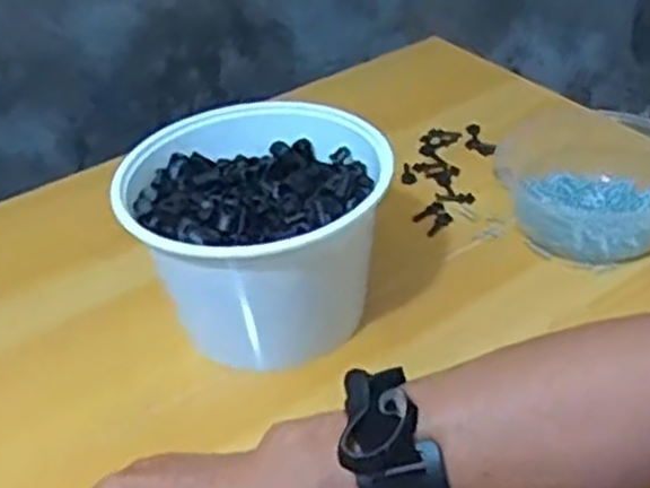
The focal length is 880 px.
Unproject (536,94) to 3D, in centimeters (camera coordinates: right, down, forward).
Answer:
(19.8, -14.0, 81.6)

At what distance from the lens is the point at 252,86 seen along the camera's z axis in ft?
3.113

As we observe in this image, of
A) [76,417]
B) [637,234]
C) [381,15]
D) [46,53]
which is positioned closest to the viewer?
[76,417]

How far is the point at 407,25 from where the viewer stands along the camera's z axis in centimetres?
101.8

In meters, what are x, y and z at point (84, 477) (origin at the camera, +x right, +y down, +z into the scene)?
(-0.140, 0.136, 0.518)

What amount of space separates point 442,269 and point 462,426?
289 mm

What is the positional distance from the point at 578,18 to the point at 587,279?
71.8cm

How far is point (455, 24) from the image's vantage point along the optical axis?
41.62 inches

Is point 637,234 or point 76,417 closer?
point 76,417

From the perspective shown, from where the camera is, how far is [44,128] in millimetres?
850

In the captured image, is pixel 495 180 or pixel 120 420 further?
pixel 495 180

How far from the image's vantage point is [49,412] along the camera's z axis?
0.544 m

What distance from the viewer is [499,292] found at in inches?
24.28

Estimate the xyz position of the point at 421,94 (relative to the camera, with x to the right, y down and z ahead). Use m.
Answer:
(0.090, -0.140, 0.820)

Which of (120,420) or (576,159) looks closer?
(120,420)

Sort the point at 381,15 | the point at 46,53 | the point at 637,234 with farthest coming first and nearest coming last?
the point at 381,15, the point at 46,53, the point at 637,234

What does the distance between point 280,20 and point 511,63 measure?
1.258 feet

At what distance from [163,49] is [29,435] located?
1.515 feet

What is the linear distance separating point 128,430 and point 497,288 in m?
0.267

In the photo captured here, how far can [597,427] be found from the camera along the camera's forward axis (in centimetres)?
33.1

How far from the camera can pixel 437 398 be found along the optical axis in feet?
1.221

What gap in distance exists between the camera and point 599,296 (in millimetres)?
601

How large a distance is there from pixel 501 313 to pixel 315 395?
145mm
